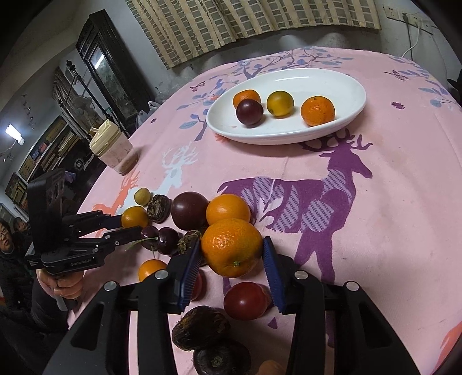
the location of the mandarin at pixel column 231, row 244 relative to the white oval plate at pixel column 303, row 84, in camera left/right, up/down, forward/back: 13.5 centimetres left, 23.9 centimetres down and 16.1 centimetres back
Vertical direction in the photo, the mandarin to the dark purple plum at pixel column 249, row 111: up.
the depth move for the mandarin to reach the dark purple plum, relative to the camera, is farther
